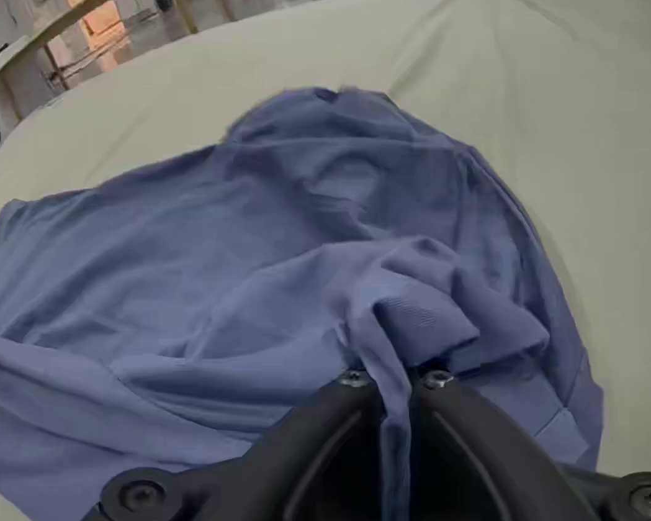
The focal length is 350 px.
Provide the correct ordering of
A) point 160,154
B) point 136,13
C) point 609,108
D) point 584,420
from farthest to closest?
point 136,13
point 160,154
point 609,108
point 584,420

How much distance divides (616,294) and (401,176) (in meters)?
0.124

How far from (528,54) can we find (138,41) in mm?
5614

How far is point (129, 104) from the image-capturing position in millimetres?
494

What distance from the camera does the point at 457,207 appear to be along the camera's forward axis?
0.493 feet

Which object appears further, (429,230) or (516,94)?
(516,94)

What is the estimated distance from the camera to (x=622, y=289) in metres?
0.128

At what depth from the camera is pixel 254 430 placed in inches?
5.13

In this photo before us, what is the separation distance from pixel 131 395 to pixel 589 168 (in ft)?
0.930

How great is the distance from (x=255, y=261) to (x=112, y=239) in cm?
11.7

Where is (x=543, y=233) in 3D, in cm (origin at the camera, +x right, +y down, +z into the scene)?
(11.4, -1.2, 16.0)

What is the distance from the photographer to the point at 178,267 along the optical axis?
189 millimetres

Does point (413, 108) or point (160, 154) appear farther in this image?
point (160, 154)

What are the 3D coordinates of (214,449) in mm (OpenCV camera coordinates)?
(-48, 77, 129)

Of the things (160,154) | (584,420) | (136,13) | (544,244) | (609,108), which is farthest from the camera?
(136,13)

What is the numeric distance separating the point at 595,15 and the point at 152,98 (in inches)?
26.36

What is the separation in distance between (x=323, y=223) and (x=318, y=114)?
2.94 inches

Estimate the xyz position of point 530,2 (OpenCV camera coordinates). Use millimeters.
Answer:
(296, -388, 367)

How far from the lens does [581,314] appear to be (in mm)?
131

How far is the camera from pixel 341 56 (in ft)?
1.195

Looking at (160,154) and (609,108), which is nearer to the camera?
(609,108)

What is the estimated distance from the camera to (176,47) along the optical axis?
68.0 cm

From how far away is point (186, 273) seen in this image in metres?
0.185
